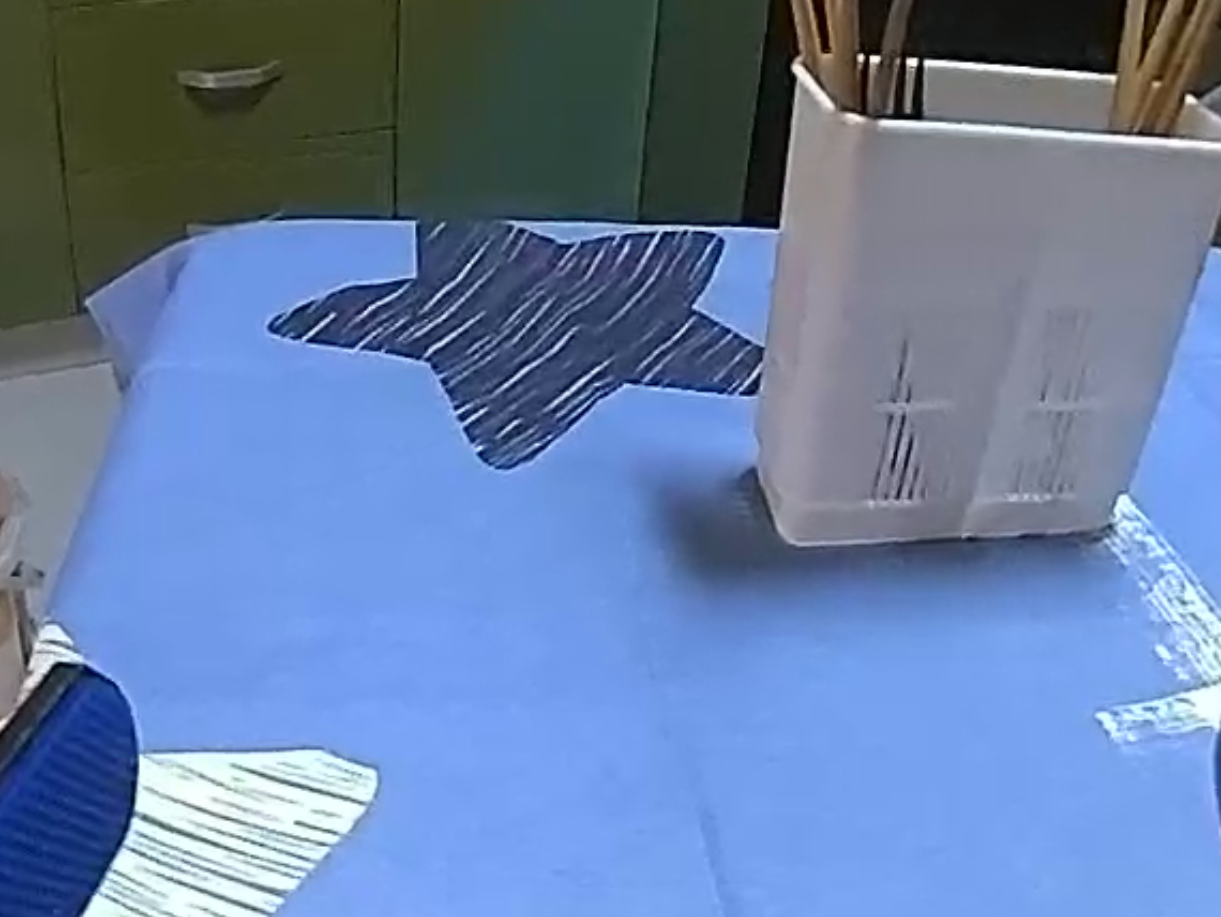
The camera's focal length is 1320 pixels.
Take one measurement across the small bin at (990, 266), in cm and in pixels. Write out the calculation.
Actual size: about 16.6 cm
Opposite edges: (968, 537), (1024, 69)
Size in the image = sqrt((1024 - 968)^2 + (537 - 69)^2) = 471 px
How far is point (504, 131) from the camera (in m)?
1.925
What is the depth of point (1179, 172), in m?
0.396
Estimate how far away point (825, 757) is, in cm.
36.7
